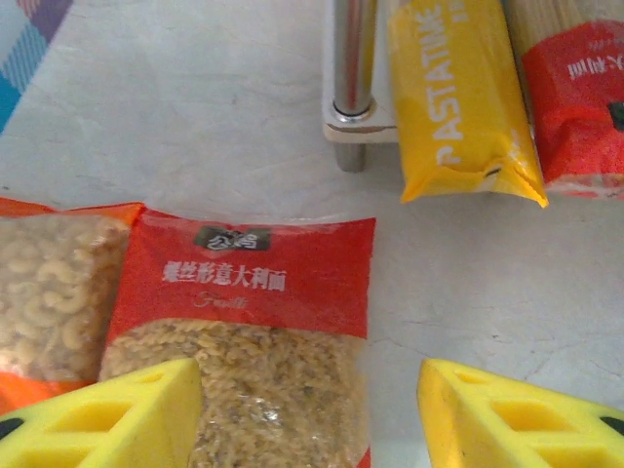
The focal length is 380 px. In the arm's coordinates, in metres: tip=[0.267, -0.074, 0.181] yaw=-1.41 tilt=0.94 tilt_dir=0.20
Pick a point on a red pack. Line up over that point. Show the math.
Red pack: pixel (263, 301)
Going straight down, the gripper lands at: (321, 411)
Offset right in the picture ≈ -0.031 m
Offset up in the picture ≈ 0.058 m
Picture right, in the arm's axes = (cos(yaw), sin(yaw)) = (cos(-1.41), sin(-1.41)) = (0.160, -0.987)
Picture up, in the arm's axes = (-sin(yaw), cos(yaw)) = (0.987, 0.160)
Move = offset right × picture right + offset up × picture up = -0.031 × (0.160, -0.987) + 0.058 × (0.987, 0.160) = (0.052, 0.040) m
Goal = tip + move = (0.267, -0.074) + (0.052, 0.040) = (0.319, -0.034) m
Length of the move = √(0.052² + 0.040²) = 0.066 m
Lined up before the move (within 0.02 m)? 0.066 ≥ 0.02, so no
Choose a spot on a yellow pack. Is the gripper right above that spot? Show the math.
Yellow pack: pixel (464, 131)
Going straight down, the gripper lands at: (321, 411)
Offset right in the picture ≈ 0.079 m
Offset up in the picture ≈ 0.127 m
Picture right, in the arm's axes = (cos(yaw), sin(yaw)) = (cos(-1.41), sin(-1.41)) = (0.160, -0.987)
Picture up, in the arm's axes = (-sin(yaw), cos(yaw)) = (0.987, 0.160)
Move = offset right × picture right + offset up × picture up = 0.079 × (0.160, -0.987) + 0.127 × (0.987, 0.160) = (0.138, -0.058) m
Goal = tip + move = (0.267, -0.074) + (0.138, -0.058) = (0.405, -0.132) m
Length of the move = √(0.138² + (-0.058)²) = 0.150 m
Lined up (within 0.02 m)? 0.150 ≥ 0.02, so no
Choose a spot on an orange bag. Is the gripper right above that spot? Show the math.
Orange bag: pixel (61, 257)
Going straight down, the gripper lands at: (321, 411)
Offset right in the picture ≈ -0.164 m
Offset up in the picture ≈ 0.089 m
Picture right, in the arm's axes = (cos(yaw), sin(yaw)) = (cos(-1.41), sin(-1.41)) = (0.160, -0.987)
Picture up, in the arm's axes = (-sin(yaw), cos(yaw)) = (0.987, 0.160)
Move = offset right × picture right + offset up × picture up = -0.164 × (0.160, -0.987) + 0.089 × (0.987, 0.160) = (0.062, 0.176) m
Goal = tip + move = (0.267, -0.074) + (0.062, 0.176) = (0.329, 0.102) m
Length of the move = √(0.062² + 0.176²) = 0.187 m
Lined up (within 0.02 m)? 0.187 ≥ 0.02, so no
